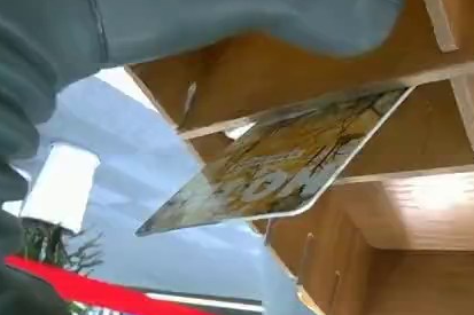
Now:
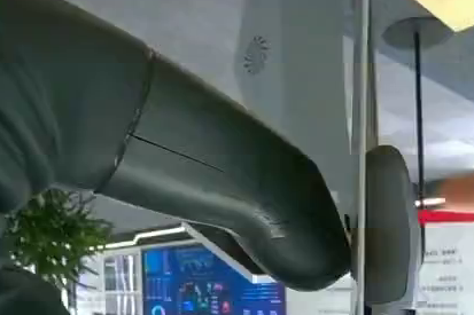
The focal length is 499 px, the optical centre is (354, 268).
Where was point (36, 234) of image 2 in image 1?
hidden
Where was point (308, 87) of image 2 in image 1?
hidden
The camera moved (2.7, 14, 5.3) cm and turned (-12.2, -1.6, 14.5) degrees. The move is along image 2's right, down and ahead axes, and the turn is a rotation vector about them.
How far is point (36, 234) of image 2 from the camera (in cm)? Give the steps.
Match in image 1: hidden, so can't triangulate
Depth ≈ 247.3 cm
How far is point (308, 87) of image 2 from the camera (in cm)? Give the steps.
Match in image 1: hidden, so can't triangulate
Depth ≈ 118.9 cm
